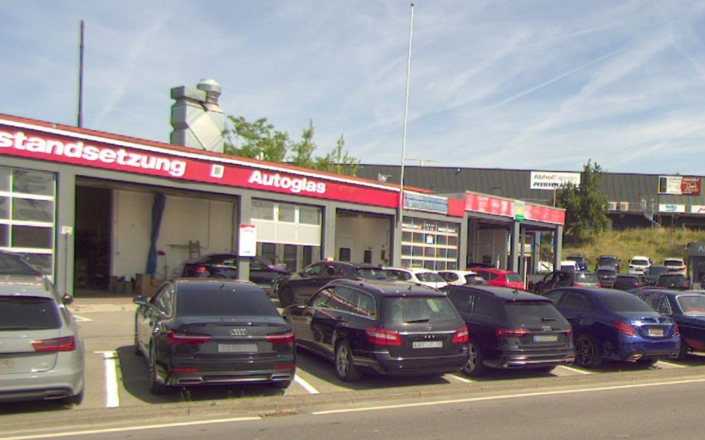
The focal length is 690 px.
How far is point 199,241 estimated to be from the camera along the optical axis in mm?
30363

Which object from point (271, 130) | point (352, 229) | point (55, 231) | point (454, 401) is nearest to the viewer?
point (454, 401)

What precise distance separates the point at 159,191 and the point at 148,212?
104 cm

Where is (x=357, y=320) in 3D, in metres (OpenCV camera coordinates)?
(0.10, 1.44, 10.32)

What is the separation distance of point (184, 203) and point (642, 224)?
58.1m

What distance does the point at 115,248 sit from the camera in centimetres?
2797

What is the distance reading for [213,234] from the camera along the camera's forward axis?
30820 millimetres

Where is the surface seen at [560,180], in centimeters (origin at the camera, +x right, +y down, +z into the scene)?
(2239, -422, 7270)

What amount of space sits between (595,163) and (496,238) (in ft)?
116

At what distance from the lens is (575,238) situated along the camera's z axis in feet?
236

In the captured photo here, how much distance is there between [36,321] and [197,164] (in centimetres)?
1536

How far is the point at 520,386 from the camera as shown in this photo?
9.59m

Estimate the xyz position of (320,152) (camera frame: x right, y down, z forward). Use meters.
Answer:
(-2.14, -4.69, 52.79)

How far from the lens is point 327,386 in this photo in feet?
30.6

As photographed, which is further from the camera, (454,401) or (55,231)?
(55,231)

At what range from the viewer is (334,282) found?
1229 cm

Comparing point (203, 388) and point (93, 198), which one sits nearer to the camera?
point (203, 388)

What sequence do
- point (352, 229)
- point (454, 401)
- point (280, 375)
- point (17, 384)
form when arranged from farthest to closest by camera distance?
point (352, 229), point (280, 375), point (454, 401), point (17, 384)

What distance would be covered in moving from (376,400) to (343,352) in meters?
2.19

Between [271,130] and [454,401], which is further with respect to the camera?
[271,130]

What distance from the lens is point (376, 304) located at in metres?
10.1

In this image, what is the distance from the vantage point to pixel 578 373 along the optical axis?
1049cm

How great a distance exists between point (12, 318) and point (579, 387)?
23.6 ft
